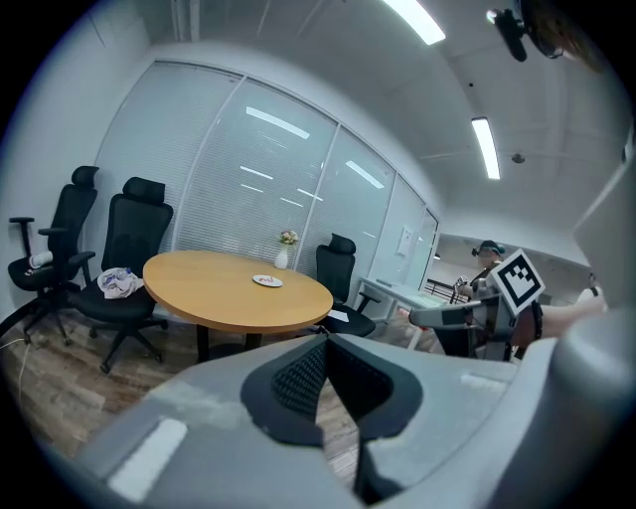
Which of point (250, 210) or point (426, 239) is the shorter distance from the camera?
=> point (250, 210)
Is the distance from the camera to point (208, 343) greater than the distance to point (377, 232)?
=> no
What's the range from the camera to point (258, 205)?
=> 116.0 cm
In the actual world, point (392, 206) is how far from point (258, 205)?
=> 168.3 cm
Point (289, 127) to point (377, 232), how far?
=> 151.5 cm
How far away from the viewer does point (289, 127) sit?
=> 110.9 cm
